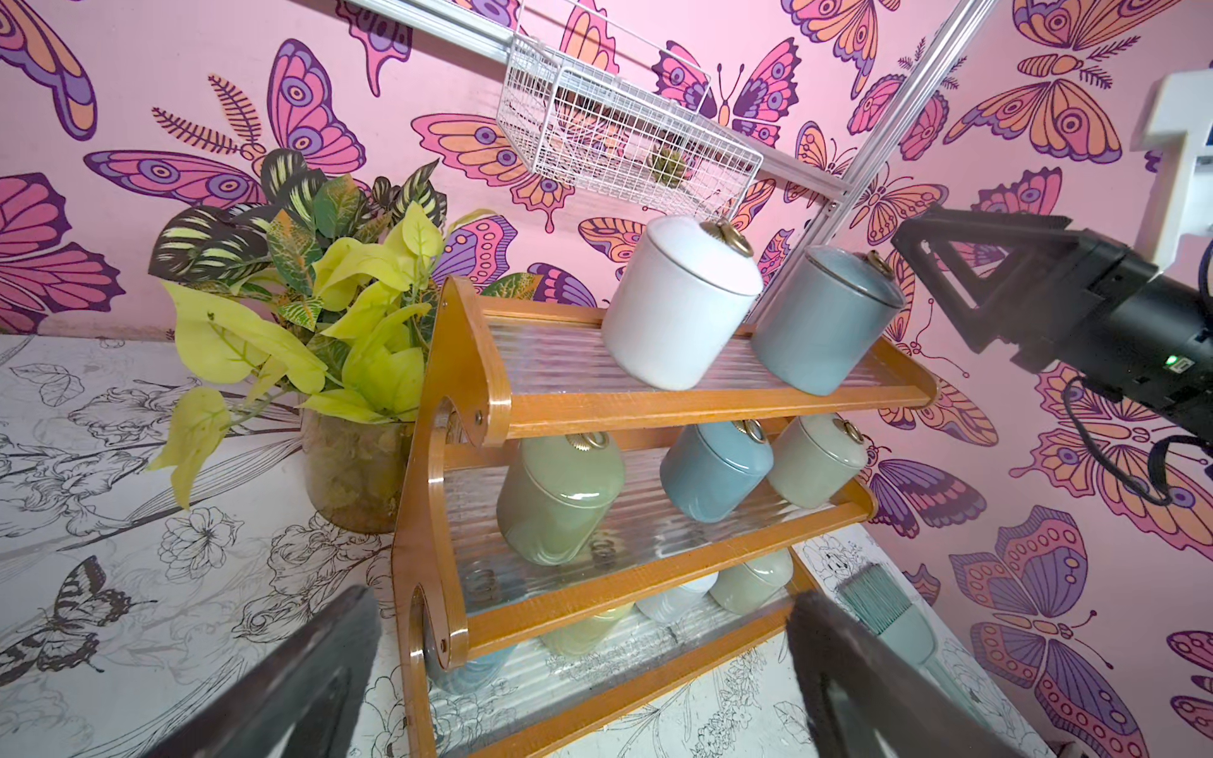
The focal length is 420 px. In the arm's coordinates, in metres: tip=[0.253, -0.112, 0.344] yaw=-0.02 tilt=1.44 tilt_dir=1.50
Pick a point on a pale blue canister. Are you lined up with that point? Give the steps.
Pale blue canister: pixel (820, 321)
Where the gripper would land if it went straight down: below the image
Error right in the image ≈ 0.173 m
Error up in the image ≈ 0.213 m
Image right, in the arm's axes = (cos(yaw), sin(yaw)) = (cos(-0.02), sin(-0.02)) = (1.000, -0.020)
Image up, in the arm's axes = (-sin(yaw), cos(yaw)) = (0.020, 1.000)
Move = error right · image right + error up · image up = 0.173 · (1.000, -0.020) + 0.213 · (0.020, 1.000) = (0.177, 0.210) m
New position = tip + move = (0.253, -0.112) + (0.177, 0.210) = (0.430, 0.098) m
Length of the move = √(0.177² + 0.210²) = 0.275 m
Lined up (within 0.02 m)? 0.275 ≥ 0.02, so no
